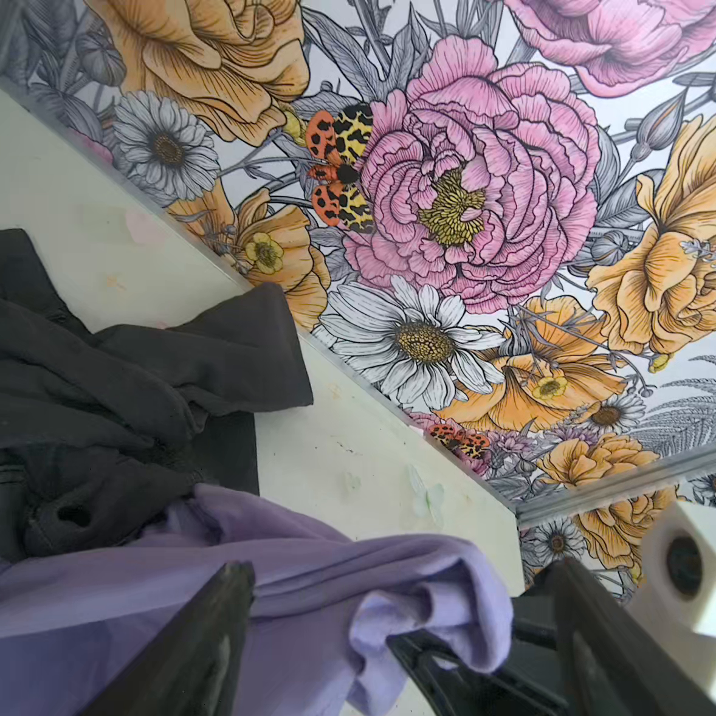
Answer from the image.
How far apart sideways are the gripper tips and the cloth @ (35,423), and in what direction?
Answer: 23.1 cm to the left
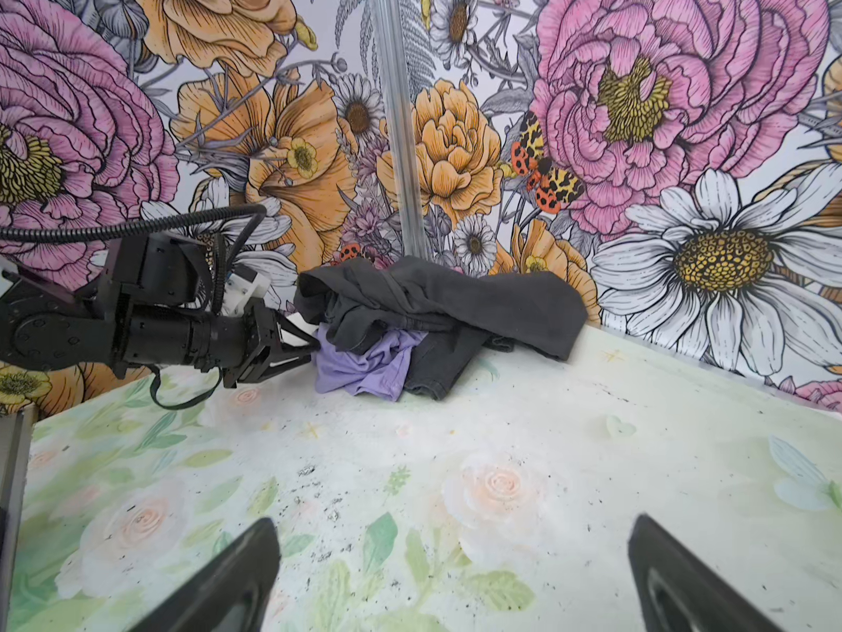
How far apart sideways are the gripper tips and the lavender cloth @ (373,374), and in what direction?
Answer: 10.3 cm to the left
